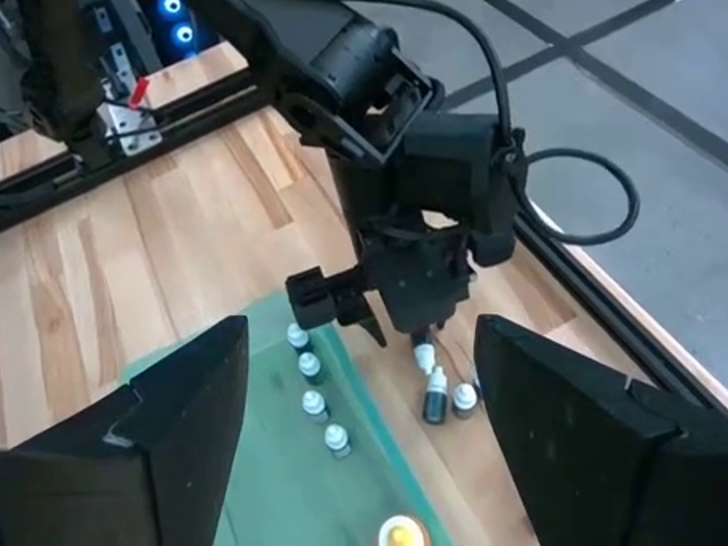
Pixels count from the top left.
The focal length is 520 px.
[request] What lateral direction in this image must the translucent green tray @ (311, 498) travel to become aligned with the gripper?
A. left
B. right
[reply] B
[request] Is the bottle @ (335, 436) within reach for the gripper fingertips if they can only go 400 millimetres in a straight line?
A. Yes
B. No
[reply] A
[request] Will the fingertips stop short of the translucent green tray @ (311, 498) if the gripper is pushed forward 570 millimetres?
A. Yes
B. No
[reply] B
